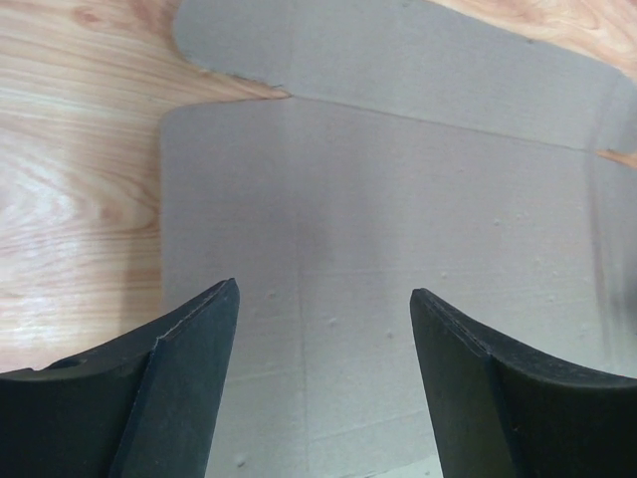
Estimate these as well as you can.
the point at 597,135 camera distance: 299 millimetres.
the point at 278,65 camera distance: 179 millimetres.
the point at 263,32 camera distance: 172 millimetres.
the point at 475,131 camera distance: 242 millimetres.
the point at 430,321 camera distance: 120 millimetres.
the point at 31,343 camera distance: 159 millimetres.
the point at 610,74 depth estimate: 288 millimetres.
